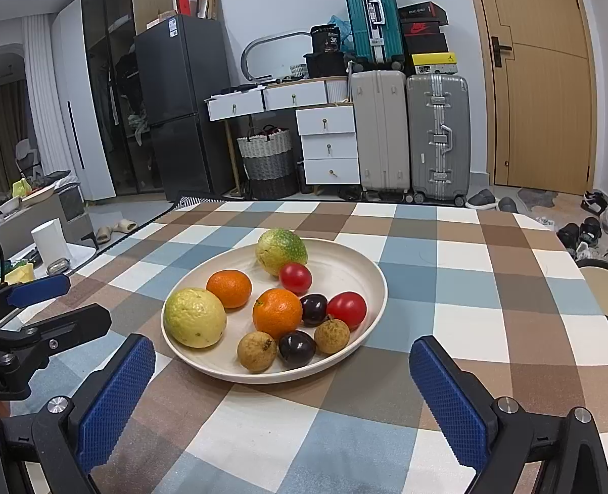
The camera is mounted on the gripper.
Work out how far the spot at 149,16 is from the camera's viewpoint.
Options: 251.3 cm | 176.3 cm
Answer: 176.3 cm
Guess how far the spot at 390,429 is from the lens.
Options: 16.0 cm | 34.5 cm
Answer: 16.0 cm
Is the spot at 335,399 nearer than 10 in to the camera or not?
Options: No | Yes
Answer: Yes
